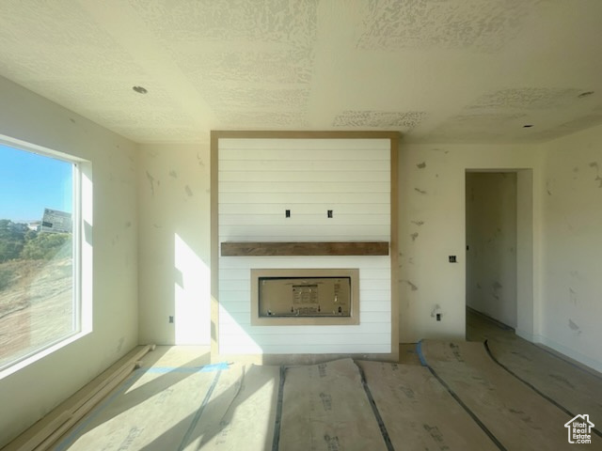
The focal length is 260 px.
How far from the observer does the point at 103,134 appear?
8.72 feet

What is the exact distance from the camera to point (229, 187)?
9.07ft

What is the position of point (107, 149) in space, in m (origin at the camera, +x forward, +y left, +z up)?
(2.71, 2.01, 0.79)

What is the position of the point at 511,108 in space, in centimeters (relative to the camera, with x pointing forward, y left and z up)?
(220, -178, 99)

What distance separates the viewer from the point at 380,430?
1.83 meters

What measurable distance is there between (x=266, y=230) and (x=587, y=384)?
3321mm

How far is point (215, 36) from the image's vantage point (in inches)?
52.9

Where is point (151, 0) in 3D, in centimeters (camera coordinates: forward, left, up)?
(113, 65, 98)

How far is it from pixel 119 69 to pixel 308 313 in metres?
2.54

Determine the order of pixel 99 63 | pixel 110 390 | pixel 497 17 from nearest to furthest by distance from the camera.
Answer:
1. pixel 497 17
2. pixel 99 63
3. pixel 110 390

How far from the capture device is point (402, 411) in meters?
2.03

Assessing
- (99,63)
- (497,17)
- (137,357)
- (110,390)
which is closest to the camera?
(497,17)

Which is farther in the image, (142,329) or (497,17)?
(142,329)

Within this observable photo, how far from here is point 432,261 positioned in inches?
129

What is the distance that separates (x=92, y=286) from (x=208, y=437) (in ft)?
5.82

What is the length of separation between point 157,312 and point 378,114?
3.32 m

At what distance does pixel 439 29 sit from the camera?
1291 mm

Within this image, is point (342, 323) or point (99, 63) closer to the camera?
point (99, 63)

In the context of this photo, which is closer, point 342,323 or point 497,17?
point 497,17

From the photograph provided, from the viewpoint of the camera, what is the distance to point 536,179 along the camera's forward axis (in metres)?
3.25

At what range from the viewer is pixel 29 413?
1880 mm

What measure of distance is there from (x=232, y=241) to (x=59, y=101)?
1.80 m

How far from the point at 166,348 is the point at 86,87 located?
2769mm
